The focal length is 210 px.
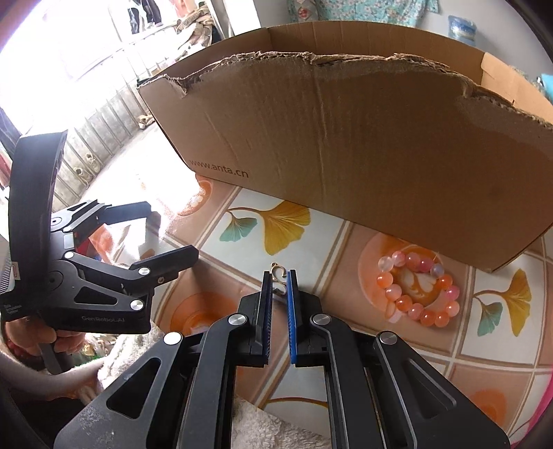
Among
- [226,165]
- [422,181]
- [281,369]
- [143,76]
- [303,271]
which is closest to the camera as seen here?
[422,181]

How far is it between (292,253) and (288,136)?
2.68 inches

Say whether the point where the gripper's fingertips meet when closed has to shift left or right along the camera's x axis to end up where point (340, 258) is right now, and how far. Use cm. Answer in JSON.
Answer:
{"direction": "right", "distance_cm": 3.3}

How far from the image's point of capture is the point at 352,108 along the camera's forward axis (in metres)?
0.062

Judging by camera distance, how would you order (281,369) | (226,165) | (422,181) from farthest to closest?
(226,165) → (281,369) → (422,181)

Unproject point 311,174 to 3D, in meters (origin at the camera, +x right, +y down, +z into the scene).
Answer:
(0.015, -0.029, 0.110)

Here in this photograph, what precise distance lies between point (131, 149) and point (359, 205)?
2.099 metres

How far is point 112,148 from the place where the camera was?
5.159ft

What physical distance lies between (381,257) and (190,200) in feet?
0.512

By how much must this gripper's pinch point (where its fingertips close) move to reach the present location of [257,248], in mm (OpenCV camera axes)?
(-17, -24, 6)

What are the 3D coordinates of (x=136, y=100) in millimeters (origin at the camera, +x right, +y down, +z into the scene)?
(-1554, -1358, 1554)

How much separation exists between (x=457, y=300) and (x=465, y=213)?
0.183 feet

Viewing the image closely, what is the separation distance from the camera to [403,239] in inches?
4.50

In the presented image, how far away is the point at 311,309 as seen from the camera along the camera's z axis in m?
0.088

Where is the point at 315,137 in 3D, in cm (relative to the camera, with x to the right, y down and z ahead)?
(1.4, -3.9, 8.6)

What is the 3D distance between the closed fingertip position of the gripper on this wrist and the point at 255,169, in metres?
0.077

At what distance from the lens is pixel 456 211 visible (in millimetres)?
70

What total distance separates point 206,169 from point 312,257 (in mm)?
119

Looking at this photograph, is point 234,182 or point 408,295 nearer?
point 408,295

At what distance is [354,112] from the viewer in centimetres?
6.3

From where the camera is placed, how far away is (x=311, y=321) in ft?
0.255

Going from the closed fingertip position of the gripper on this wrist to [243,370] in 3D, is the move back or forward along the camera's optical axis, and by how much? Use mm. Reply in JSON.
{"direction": "back", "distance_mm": 33}

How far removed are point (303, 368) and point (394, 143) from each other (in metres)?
0.110

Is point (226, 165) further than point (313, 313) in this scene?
Yes

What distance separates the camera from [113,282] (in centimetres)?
8.9

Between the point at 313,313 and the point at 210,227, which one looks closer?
the point at 313,313

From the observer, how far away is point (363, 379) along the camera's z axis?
0.155ft
